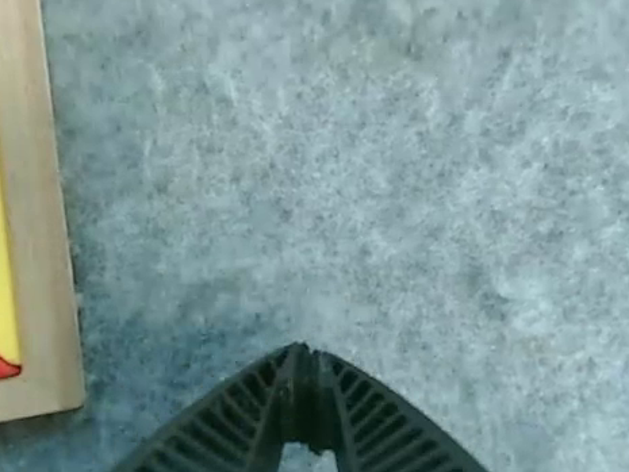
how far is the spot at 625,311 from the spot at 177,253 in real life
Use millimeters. 101
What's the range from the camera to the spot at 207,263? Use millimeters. 143
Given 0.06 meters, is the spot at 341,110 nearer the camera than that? no
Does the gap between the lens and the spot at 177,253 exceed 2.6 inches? yes
